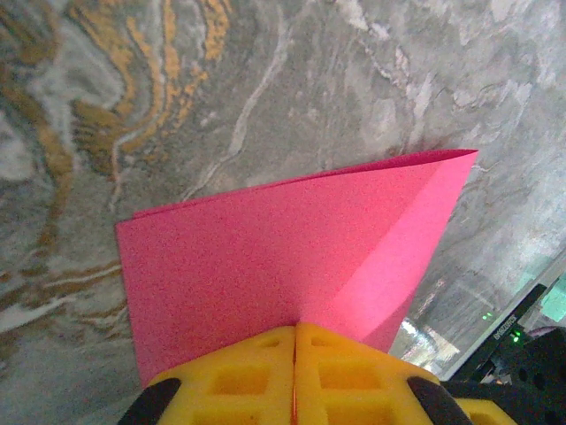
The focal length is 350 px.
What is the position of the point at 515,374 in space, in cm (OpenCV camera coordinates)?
(10.8, 7.7, 16.2)

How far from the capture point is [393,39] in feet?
0.210

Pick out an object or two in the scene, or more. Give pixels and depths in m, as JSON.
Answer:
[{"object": "paper", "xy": [265, 257], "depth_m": 0.068}]

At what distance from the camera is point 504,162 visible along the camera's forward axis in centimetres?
13.5

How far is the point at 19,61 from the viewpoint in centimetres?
3.3

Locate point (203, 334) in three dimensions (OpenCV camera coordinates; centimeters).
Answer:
(-1.7, 2.4, 6.9)

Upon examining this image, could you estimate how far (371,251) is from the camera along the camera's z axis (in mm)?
92

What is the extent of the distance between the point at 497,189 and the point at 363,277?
8.8cm

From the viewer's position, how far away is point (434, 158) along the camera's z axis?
0.091 metres

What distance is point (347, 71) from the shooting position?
6.1cm

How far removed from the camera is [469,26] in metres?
0.077

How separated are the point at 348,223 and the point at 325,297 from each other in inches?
0.87

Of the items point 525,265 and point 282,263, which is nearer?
point 282,263

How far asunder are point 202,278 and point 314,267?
0.028 metres

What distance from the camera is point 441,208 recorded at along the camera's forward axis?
0.107 metres

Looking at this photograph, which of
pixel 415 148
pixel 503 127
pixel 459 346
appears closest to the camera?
pixel 415 148

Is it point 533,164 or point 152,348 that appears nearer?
point 152,348

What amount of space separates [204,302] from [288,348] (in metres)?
0.023
